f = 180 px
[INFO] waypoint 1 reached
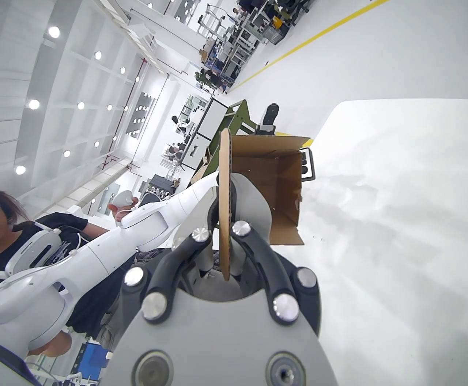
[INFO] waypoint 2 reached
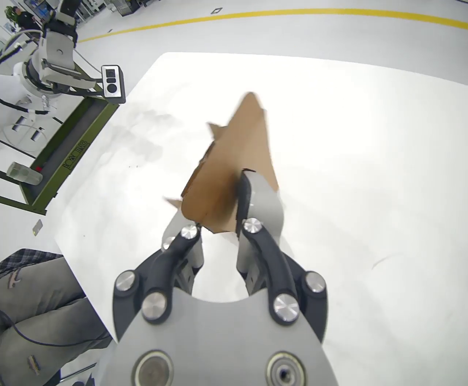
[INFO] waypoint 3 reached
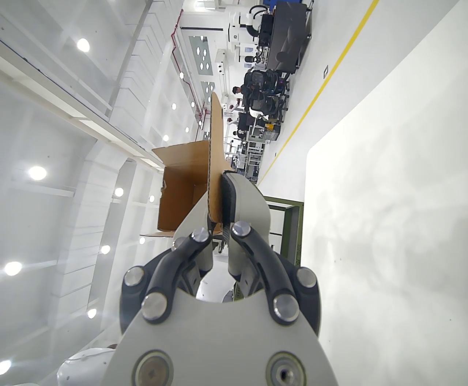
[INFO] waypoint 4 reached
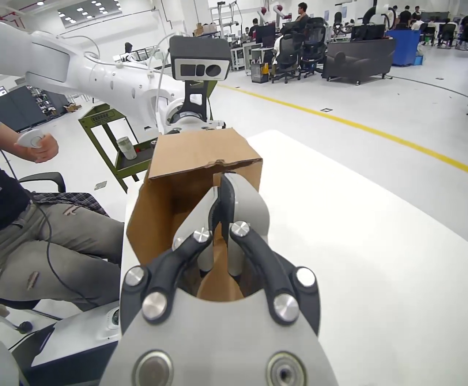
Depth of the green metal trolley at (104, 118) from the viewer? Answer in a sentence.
From where the picture was taken, the green metal trolley at (104, 118) is about 0.77 m away.
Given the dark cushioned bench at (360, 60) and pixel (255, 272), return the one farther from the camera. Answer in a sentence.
Between the dark cushioned bench at (360, 60) and pixel (255, 272), the more distant from the lens is the dark cushioned bench at (360, 60).
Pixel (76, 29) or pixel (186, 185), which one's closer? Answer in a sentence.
Of the two, pixel (186, 185) and pixel (76, 29), the one nearest the camera is pixel (186, 185).
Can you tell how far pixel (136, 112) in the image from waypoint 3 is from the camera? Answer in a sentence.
By my estimate, pixel (136, 112) in the image from waypoint 3 is 4.56 m from the camera.
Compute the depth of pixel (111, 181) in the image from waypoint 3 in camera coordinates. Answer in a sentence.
The distance between the lens and pixel (111, 181) in the image from waypoint 3 is 4.30 m.
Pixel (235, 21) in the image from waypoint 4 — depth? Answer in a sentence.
Pixel (235, 21) in the image from waypoint 4 sits 4.77 m from the camera.
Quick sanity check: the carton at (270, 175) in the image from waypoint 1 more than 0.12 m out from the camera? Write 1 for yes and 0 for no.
1
